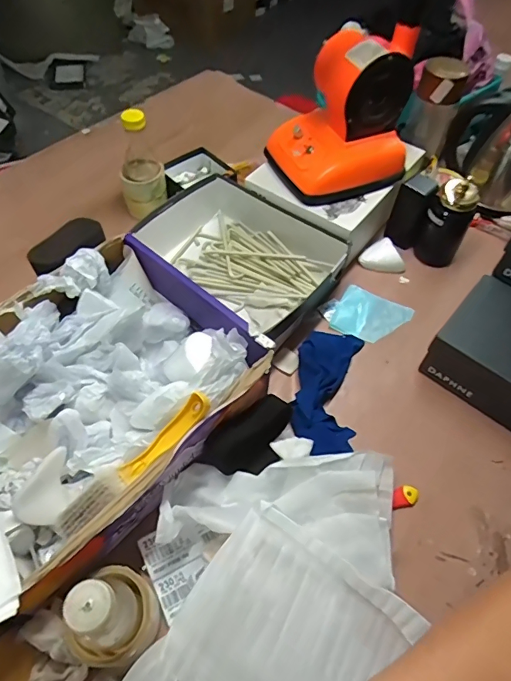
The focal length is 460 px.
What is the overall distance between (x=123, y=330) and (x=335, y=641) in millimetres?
442

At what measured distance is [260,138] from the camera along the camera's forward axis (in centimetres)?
107.9

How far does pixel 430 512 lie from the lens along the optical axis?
0.612 metres

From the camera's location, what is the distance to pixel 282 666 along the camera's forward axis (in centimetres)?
44.2

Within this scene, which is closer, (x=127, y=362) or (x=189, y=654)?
(x=189, y=654)

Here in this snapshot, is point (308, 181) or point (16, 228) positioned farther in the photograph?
point (16, 228)

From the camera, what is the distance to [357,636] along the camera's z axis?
18.14 inches

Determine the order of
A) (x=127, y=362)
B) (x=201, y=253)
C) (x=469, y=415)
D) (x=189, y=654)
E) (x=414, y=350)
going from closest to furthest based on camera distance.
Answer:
1. (x=189, y=654)
2. (x=127, y=362)
3. (x=469, y=415)
4. (x=414, y=350)
5. (x=201, y=253)

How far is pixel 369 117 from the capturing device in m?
0.741

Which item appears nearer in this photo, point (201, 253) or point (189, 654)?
point (189, 654)

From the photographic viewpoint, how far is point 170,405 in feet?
1.742

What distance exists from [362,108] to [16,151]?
5.839ft

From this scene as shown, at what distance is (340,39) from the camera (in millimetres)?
695

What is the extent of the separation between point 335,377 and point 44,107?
2247 mm

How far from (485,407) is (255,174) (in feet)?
1.780

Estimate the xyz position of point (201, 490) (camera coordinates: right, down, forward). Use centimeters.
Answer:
(-6.8, 19.0, 58.1)

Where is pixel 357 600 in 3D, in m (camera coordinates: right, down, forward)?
(0.105, 0.267, 0.471)

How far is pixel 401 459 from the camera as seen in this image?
2.130 feet

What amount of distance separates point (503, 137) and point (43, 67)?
7.671 feet

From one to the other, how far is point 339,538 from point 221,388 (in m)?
0.230

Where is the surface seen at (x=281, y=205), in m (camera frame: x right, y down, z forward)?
(0.046, -0.237, 0.805)

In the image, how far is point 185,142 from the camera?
1.129 meters

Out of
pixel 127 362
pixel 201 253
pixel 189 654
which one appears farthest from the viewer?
pixel 201 253
